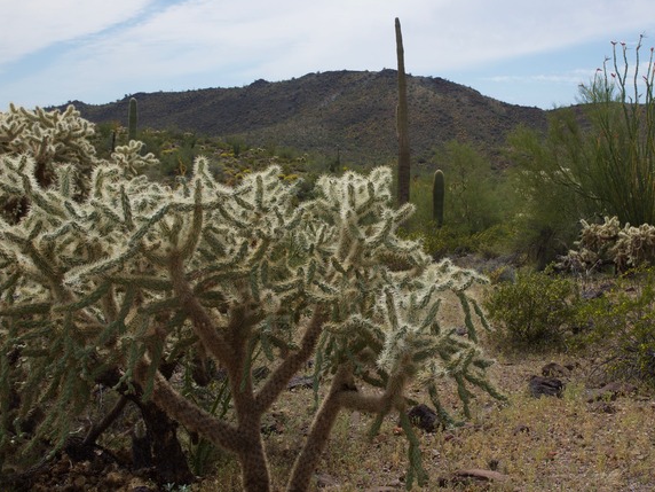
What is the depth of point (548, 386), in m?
6.516
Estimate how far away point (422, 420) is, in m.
5.785
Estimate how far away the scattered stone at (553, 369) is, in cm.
715.6
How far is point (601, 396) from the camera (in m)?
6.348
